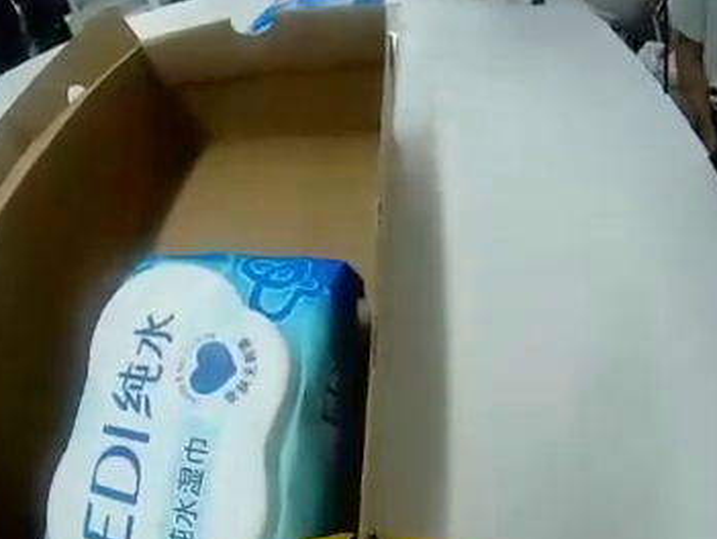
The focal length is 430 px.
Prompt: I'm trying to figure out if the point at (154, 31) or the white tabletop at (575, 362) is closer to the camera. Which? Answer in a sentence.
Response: The point at (154, 31) and the white tabletop at (575, 362) differ in depth, and the closer of them is the white tabletop at (575, 362).

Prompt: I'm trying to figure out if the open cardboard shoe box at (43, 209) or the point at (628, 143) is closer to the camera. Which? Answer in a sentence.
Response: The open cardboard shoe box at (43, 209) and the point at (628, 143) differ in depth, and the closer of them is the open cardboard shoe box at (43, 209).

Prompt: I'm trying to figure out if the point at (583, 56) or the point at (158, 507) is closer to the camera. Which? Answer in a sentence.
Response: The point at (583, 56) and the point at (158, 507) differ in depth, and the closer of them is the point at (158, 507).

